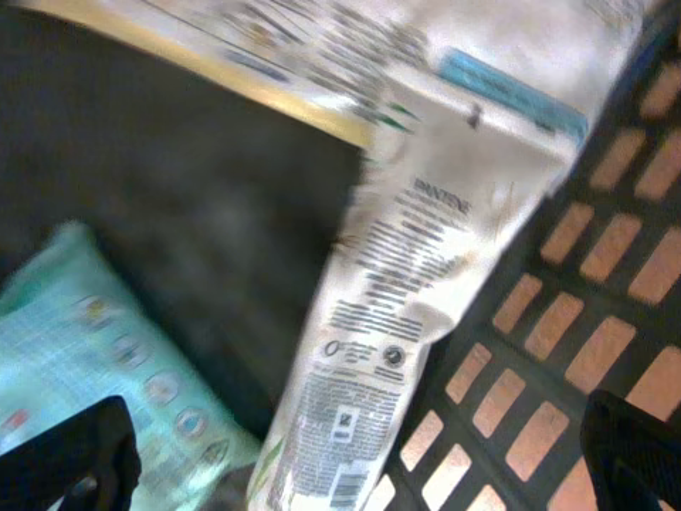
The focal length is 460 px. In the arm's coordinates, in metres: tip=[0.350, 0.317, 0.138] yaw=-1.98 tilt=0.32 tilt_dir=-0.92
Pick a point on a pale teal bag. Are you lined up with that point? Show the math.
Pale teal bag: at (16, 361)
Going straight down, the gripper lands at: (328, 320)
Error right in the image ≈ -0.112 m
Error up in the image ≈ -0.017 m
Image right, in the arm's axes = (cos(yaw), sin(yaw)) = (cos(-1.98), sin(-1.98)) = (-0.398, -0.917)
Image up, in the arm's axes = (-sin(yaw), cos(yaw)) = (0.917, -0.398)
Move = error right × image right + error up × image up = -0.112 × (-0.398, -0.917) + (-0.017) × (0.917, -0.398) = (0.029, 0.109) m
New position = tip + move = (0.350, 0.317) + (0.029, 0.109) = (0.379, 0.426) m
Distance to move = √(0.029² + 0.109²) = 0.113 m
Lined up (within 0.02 m)? 0.113 ≥ 0.02, so no
